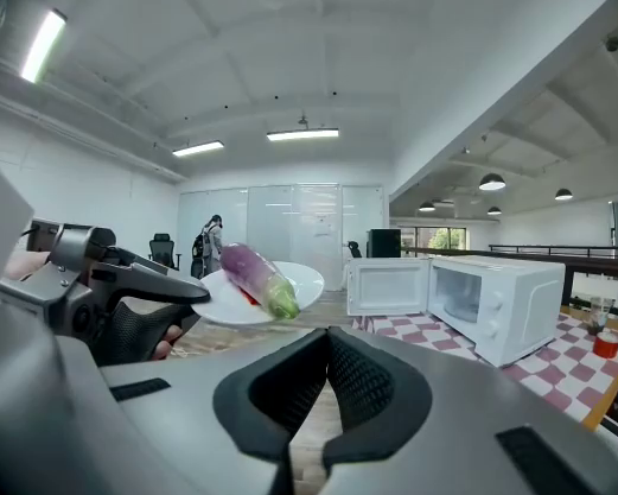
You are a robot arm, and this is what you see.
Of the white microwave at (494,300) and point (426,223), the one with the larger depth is point (426,223).
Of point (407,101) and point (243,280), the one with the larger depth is point (407,101).
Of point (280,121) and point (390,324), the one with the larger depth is point (280,121).
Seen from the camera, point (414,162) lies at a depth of 2.44 m.
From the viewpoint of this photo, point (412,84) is 1.96 m away.
